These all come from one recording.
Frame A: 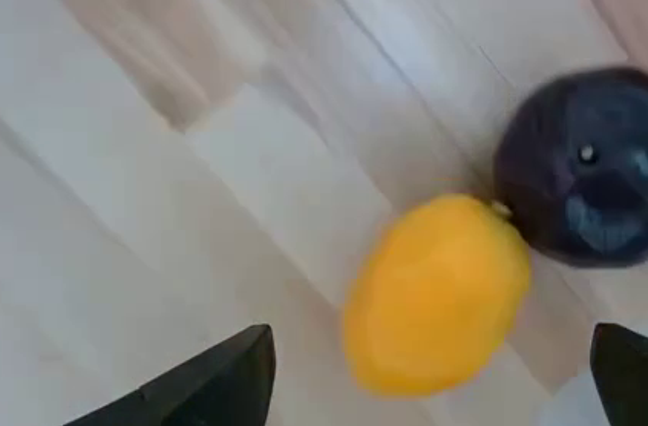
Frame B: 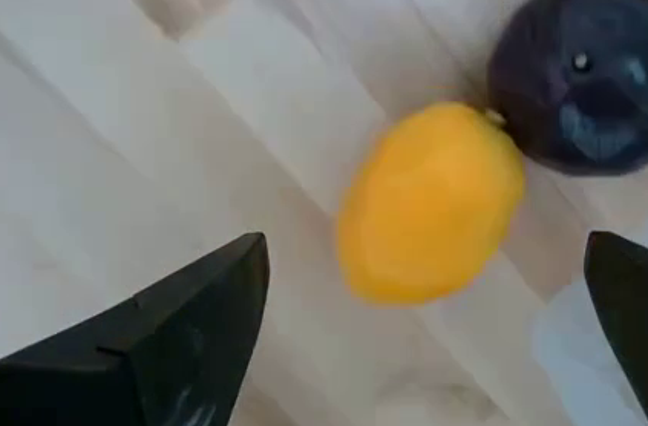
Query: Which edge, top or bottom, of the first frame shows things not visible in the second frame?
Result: top
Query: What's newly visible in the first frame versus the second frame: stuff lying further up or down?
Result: up
